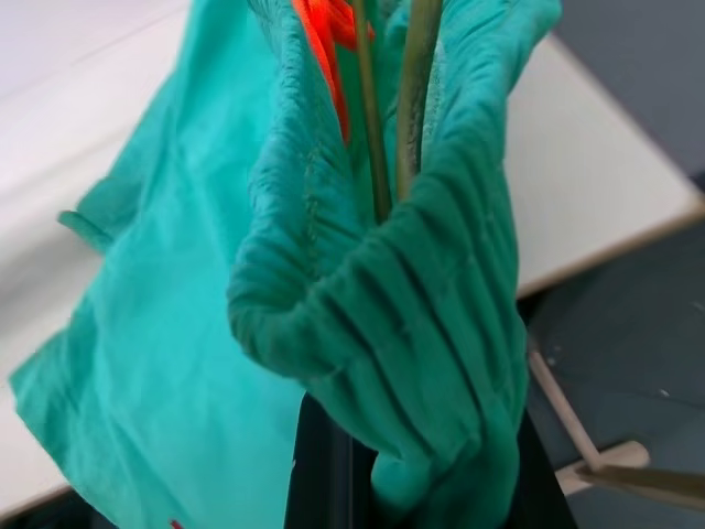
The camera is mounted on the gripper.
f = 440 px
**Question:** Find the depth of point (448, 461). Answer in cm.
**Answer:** I'd say 6.0 centimeters.

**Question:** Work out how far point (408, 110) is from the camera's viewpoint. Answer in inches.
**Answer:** Approximately 3.5 inches.

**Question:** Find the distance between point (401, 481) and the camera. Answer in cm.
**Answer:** It's about 6.0 centimeters away.

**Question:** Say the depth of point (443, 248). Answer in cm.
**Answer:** About 6.1 centimeters from the camera.

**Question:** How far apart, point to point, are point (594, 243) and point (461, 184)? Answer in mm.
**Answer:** About 208 millimeters.

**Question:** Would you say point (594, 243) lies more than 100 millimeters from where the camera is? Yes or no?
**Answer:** Yes

